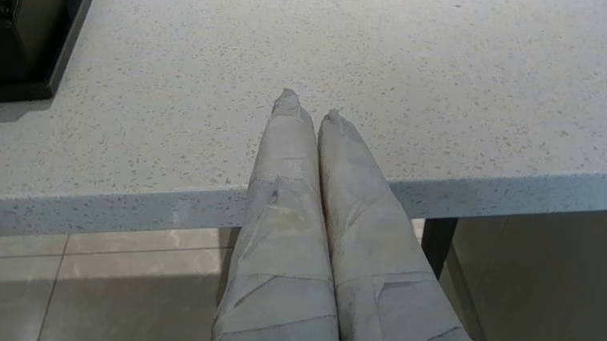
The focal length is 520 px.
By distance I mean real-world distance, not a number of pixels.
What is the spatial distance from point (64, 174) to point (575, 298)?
30.21 inches

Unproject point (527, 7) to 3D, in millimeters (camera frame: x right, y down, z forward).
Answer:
(199, -146, 470)

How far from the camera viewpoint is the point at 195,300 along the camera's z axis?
121.6cm

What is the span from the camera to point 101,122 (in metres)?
0.348

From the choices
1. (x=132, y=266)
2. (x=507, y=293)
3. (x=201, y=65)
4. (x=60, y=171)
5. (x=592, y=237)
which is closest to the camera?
(x=60, y=171)

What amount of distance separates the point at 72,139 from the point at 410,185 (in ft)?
0.724

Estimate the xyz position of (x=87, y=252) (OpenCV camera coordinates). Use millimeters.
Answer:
(-557, 210, 1296)

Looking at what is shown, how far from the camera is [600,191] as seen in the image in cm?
34.3

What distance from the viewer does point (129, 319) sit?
1179mm

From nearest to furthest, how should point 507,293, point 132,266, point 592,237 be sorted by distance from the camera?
1. point 592,237
2. point 507,293
3. point 132,266

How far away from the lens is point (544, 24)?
17.73 inches

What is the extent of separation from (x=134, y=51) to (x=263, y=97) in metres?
0.123

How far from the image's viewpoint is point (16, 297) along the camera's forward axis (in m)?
1.204

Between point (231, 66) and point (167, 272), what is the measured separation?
970 millimetres

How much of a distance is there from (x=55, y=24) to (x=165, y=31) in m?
0.088

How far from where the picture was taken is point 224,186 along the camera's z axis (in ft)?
1.010

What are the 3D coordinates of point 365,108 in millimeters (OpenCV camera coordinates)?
(43, -44, 364)

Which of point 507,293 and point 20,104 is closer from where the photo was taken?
point 20,104

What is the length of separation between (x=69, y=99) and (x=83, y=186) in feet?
0.312

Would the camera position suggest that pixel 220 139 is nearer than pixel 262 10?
Yes

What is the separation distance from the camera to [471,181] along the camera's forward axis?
0.319 metres

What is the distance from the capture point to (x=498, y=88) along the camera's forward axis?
1.261 ft

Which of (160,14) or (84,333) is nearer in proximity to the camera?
(160,14)
